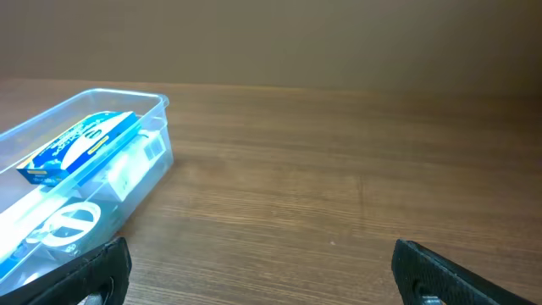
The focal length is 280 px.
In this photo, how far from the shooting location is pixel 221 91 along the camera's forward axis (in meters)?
0.600

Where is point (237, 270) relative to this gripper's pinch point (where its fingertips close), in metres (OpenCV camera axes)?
(-0.030, 0.081, 0.172)

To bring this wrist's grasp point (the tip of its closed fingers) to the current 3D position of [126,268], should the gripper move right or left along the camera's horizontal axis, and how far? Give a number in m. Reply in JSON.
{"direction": "left", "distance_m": 0.048}

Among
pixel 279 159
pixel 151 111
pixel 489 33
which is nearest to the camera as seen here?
pixel 151 111

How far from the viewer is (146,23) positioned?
0.572 meters

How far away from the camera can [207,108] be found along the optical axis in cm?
53.8

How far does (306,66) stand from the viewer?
1.915ft

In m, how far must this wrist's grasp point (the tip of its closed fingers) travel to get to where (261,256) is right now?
0.198

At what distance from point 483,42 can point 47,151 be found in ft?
2.354

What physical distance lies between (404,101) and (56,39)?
2.546ft

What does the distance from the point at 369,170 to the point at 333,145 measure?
0.074 m

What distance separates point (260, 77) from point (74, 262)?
57.4cm

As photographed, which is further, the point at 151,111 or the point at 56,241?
the point at 151,111

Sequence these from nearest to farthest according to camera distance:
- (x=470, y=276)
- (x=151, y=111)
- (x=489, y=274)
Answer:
(x=470, y=276)
(x=489, y=274)
(x=151, y=111)

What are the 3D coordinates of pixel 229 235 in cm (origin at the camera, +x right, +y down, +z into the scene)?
(-4.3, 9.2, 29.9)

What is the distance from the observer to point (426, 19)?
1.648 ft

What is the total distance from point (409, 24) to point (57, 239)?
2.041ft

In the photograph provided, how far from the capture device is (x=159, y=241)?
11.60 inches

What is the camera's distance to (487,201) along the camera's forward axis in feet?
1.098

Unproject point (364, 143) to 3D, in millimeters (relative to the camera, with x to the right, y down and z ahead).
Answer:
(152, -12, 436)

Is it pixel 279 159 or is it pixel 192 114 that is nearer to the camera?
pixel 279 159

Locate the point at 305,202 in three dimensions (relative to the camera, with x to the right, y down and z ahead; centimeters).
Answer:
(4.5, 6.2, 33.8)

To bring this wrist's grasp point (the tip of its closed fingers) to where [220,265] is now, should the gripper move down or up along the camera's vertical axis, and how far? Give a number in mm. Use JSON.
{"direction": "down", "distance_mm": 78}

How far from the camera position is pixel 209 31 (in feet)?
1.857

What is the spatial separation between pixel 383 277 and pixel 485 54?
51.2 cm

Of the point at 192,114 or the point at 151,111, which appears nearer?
the point at 151,111

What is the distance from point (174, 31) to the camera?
0.575m
